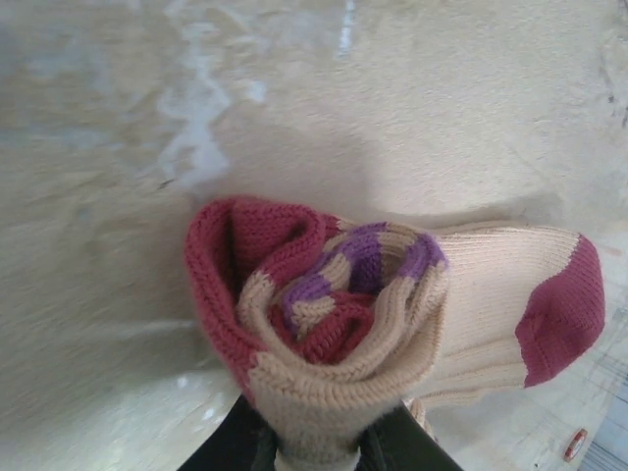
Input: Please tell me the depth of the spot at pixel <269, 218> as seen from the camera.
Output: Roughly 78mm from the viewpoint.
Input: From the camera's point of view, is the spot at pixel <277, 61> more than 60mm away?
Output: Yes
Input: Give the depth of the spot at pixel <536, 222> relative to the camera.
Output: Depth: 172mm.
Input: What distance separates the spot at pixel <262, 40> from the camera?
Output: It's roughly 75mm from the lens.
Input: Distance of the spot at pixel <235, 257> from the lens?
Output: 80mm.
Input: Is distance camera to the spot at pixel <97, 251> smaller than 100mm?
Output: Yes
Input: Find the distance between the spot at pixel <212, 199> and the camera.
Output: The depth is 80mm.
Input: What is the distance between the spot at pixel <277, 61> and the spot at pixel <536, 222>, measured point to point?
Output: Approximately 147mm.
